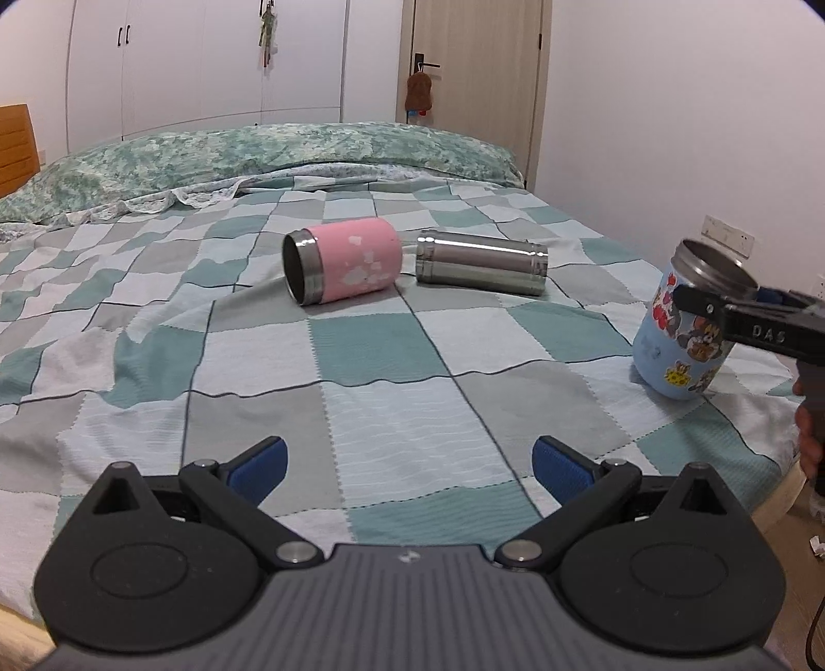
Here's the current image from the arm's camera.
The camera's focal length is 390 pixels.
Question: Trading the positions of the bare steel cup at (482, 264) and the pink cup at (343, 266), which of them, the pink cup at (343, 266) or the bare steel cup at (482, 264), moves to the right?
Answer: the pink cup

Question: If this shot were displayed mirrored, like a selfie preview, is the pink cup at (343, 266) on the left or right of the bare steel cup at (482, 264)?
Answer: right

